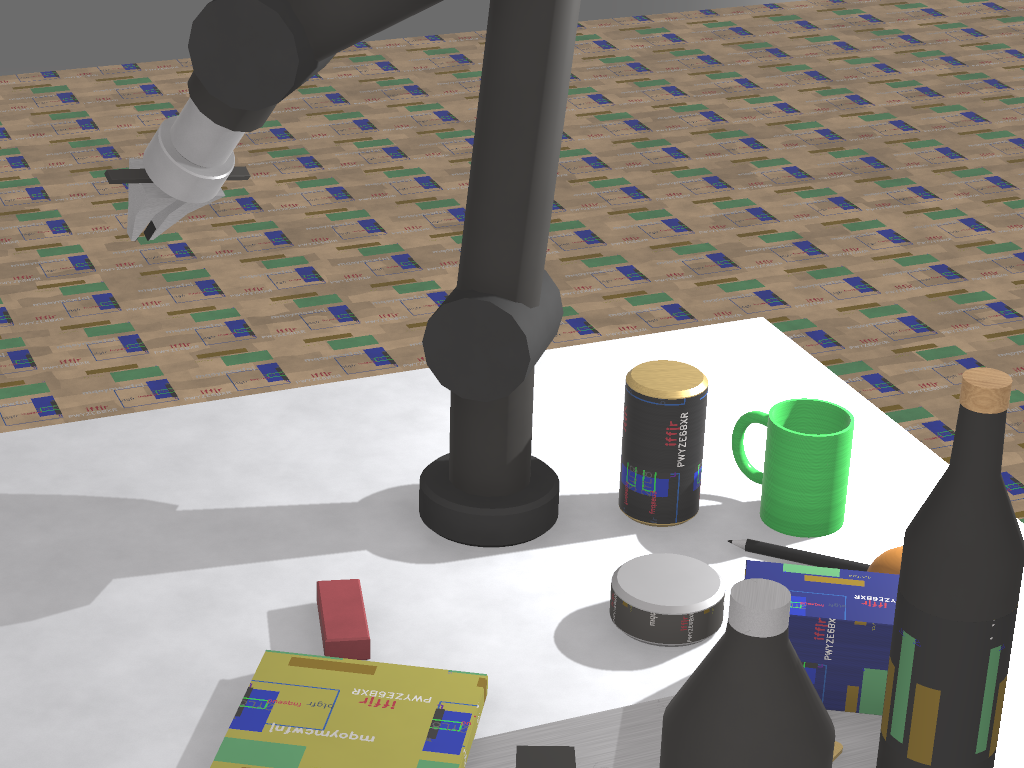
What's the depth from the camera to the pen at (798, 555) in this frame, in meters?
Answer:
1.74 m.
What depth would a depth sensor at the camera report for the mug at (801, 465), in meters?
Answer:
1.76 m.
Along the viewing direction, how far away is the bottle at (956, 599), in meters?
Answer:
1.38 m.
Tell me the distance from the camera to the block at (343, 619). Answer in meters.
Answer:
1.61 m.
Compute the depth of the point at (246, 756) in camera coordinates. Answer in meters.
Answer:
1.46 m.
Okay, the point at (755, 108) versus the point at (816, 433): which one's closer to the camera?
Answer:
The point at (816, 433).
